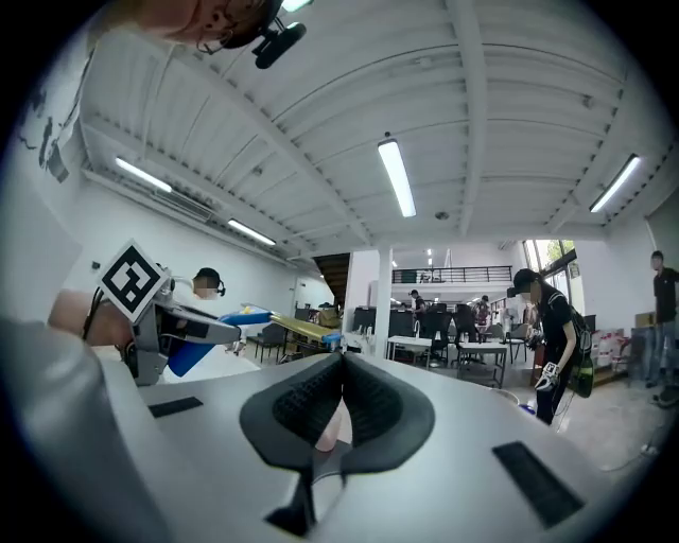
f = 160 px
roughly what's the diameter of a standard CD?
about 12 cm

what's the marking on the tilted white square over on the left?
black and white fiducial-style marker

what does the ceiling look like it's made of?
It looks like white-painted corrugated metal sheeting with beams.

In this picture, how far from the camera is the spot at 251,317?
Approx. 0.25 m

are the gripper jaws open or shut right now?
closed or nearly closed, tips together

